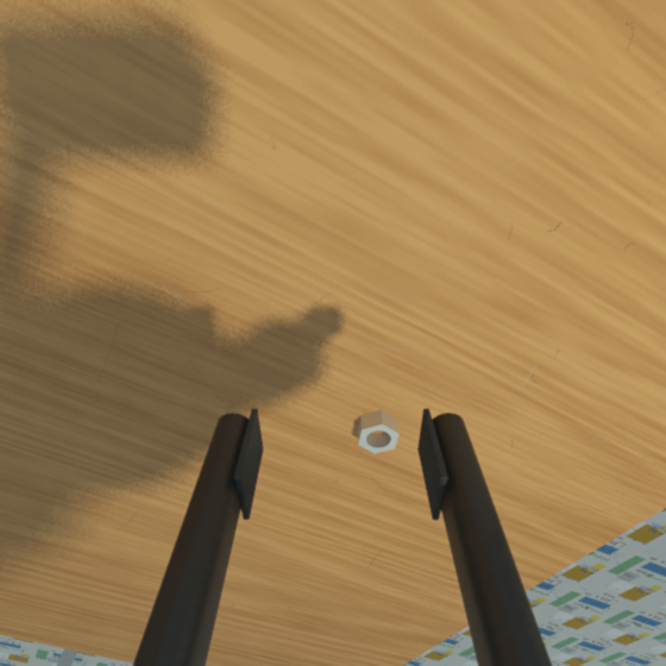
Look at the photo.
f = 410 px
Question: Quick one: depth of the nut at (x=377, y=438)? A rough figure will do.
Answer: 218 mm

Question: In this picture, how far from the camera is the point at (x=43, y=180)? A rough figure will do.
Answer: 153 mm

Question: Distance of the point at (x=293, y=214) from the lens? A rough figure will do.
Answer: 157 mm

Question: distance from camera to the point at (x=82, y=539)? A rough figure will do.
Answer: 287 mm

Question: The point at (x=129, y=183) closer than the point at (x=597, y=614)? True or false?
Answer: true

Question: Is the point at (x=332, y=173) set back farther from the camera than the point at (x=362, y=400)? True or false?
Answer: false

